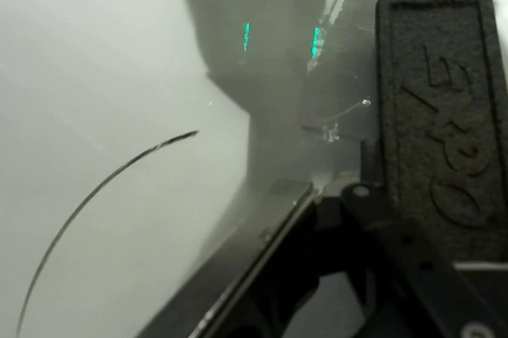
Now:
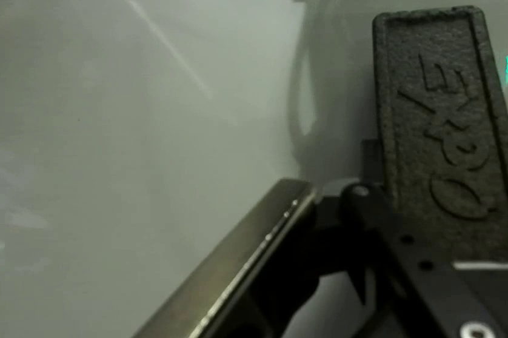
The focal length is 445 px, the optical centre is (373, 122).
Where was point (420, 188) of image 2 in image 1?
moved
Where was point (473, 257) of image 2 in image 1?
moved
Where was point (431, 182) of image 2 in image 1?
moved
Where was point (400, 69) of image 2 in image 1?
moved
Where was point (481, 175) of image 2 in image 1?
moved
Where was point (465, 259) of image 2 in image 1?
moved
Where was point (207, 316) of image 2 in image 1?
on the gripper
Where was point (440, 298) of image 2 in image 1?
on the gripper
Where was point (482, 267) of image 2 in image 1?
on the gripper
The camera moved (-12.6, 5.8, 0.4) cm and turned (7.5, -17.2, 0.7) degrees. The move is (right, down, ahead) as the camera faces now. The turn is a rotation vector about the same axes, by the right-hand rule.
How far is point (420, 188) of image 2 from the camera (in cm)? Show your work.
In image 1: it moved, so can't triangulate
Depth by eye: about 14.7 cm
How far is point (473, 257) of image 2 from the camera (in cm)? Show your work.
In image 1: it moved, so can't triangulate
Depth by eye: about 13.6 cm
